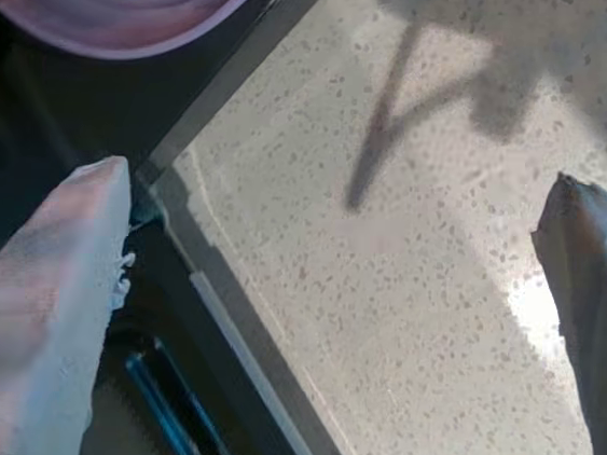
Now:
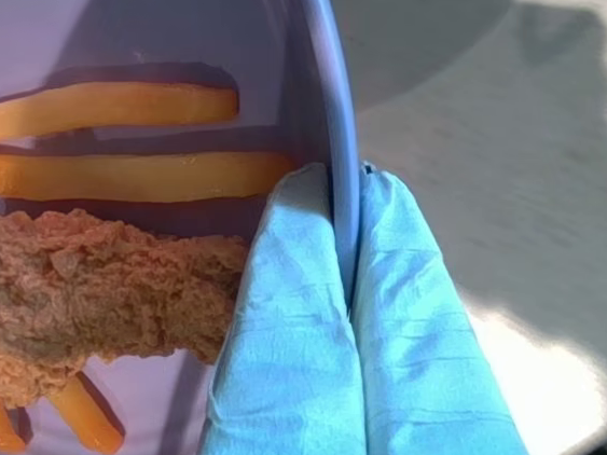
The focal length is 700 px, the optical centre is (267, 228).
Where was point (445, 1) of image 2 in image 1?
out of view
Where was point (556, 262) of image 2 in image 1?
out of view
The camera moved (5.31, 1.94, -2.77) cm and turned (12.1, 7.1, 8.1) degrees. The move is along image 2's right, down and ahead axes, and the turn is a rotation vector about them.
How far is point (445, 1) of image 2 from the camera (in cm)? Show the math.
Same point in image 1: out of view, so can't triangulate
Depth ≈ 24.4 cm
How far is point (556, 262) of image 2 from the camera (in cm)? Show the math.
Same point in image 1: out of view, so can't triangulate
Depth ≈ 25.0 cm
